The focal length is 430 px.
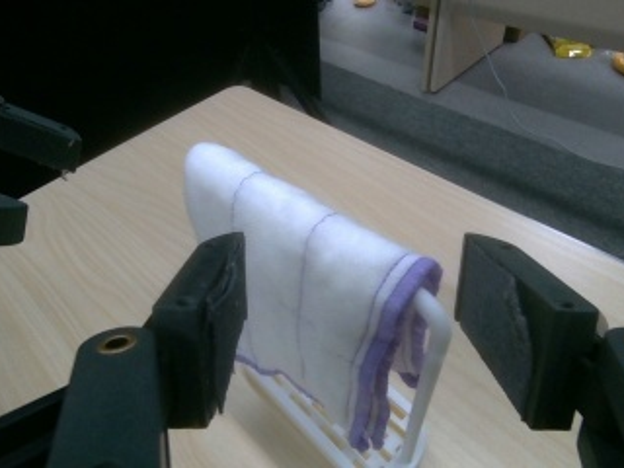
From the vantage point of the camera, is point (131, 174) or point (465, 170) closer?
point (131, 174)

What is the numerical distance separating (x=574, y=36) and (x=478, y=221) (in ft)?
3.976

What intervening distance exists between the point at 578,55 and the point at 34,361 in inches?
85.77

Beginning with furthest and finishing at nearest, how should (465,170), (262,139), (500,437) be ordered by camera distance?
(465,170) → (262,139) → (500,437)

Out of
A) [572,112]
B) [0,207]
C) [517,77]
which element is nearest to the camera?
[0,207]

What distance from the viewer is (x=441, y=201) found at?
1.473 feet

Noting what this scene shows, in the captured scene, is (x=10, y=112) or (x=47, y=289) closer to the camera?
(x=10, y=112)

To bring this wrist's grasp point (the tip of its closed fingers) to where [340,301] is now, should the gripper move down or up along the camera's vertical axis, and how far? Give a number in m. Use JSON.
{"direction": "down", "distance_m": 0.019}

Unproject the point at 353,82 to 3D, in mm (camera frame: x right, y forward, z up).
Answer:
(182, 1837, 656)

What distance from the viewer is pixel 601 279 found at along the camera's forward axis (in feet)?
1.208

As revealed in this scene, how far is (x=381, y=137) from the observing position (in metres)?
1.564

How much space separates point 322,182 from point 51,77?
89.1 centimetres

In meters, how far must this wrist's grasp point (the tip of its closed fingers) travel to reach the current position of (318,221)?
0.056

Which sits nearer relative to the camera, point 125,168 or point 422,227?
point 422,227

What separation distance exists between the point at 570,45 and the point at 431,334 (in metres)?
2.149

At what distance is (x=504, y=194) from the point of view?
1.315 metres

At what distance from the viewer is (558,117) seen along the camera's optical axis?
1543 mm

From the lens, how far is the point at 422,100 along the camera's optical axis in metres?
1.701

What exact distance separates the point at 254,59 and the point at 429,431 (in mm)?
1520

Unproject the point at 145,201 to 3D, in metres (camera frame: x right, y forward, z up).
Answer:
(-0.193, 0.490, 0.037)

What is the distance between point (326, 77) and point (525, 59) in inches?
34.35

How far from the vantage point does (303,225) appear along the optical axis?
168 mm

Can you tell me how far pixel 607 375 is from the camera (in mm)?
62

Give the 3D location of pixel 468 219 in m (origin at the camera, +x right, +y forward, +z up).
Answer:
(0.159, 0.429, 0.015)

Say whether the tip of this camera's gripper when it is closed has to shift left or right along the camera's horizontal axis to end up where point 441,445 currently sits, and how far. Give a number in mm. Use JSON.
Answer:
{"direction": "right", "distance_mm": 80}

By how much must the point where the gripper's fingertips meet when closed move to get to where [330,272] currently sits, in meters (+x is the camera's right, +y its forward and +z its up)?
(-0.002, 0.047, -0.008)

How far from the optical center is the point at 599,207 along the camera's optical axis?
1.243 metres
